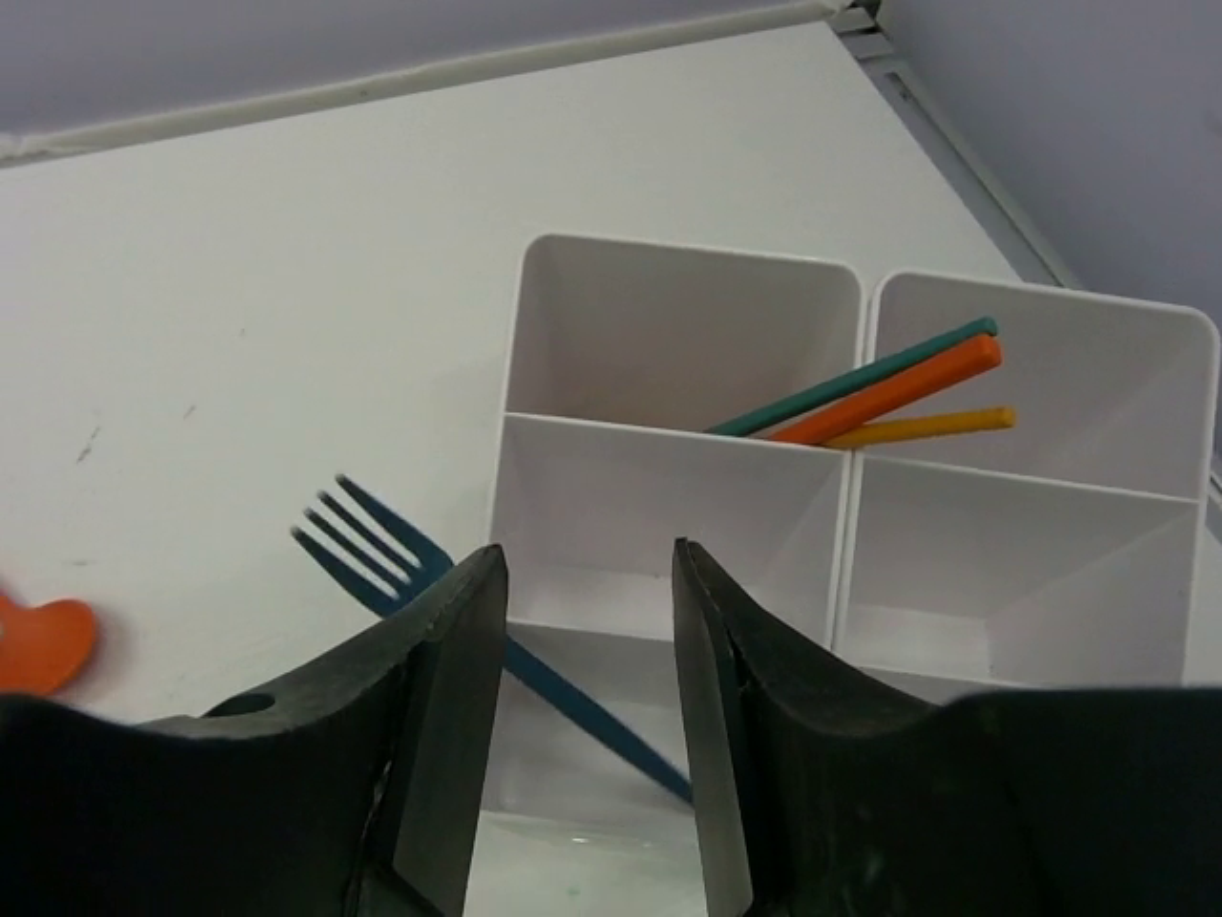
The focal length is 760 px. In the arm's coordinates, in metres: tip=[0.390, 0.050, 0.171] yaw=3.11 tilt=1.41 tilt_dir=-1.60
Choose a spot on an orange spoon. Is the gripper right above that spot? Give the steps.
Orange spoon: pixel (48, 639)
Going straight down, the gripper lands at: (593, 651)
Offset right in the picture ≈ -0.198 m
Offset up in the picture ≈ 0.026 m
Picture right, in the arm's axes = (cos(yaw), sin(yaw)) = (cos(3.11), sin(3.11)) = (-1.000, 0.032)
Picture up, in the arm's axes = (-sin(yaw), cos(yaw)) = (-0.032, -1.000)
Move = offset right × picture right + offset up × picture up = -0.198 × (-1.000, 0.032) + 0.026 × (-0.032, -1.000) = (0.197, -0.032) m
Goal = tip + move = (0.390, 0.050) + (0.197, -0.032) = (0.587, 0.018) m
Distance to move = √(0.197² + (-0.032)²) = 0.200 m
Lined up (within 0.02 m)? 0.200 ≥ 0.02, so no
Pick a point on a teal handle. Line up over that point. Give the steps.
Teal handle: pixel (854, 381)
Going straight down, the gripper lands at: (593, 651)
Offset right in the picture ≈ 0.066 m
Offset up in the picture ≈ 0.056 m
Picture right, in the arm's axes = (cos(yaw), sin(yaw)) = (cos(3.11), sin(3.11)) = (-1.000, 0.032)
Picture up, in the arm's axes = (-sin(yaw), cos(yaw)) = (-0.032, -1.000)
Move = offset right × picture right + offset up × picture up = 0.066 × (-1.000, 0.032) + 0.056 × (-0.032, -1.000) = (-0.068, -0.054) m
Goal = tip + move = (0.390, 0.050) + (-0.068, -0.054) = (0.322, -0.004) m
Distance to move = √((-0.068)² + (-0.054)²) = 0.087 m
Lined up before the move (within 0.02 m)? 0.087 ≥ 0.02, so no
